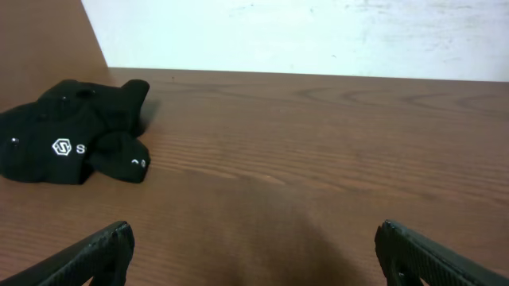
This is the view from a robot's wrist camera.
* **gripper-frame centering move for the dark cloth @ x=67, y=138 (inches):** left by 10 / down by 3
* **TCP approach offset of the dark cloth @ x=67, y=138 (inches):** 9
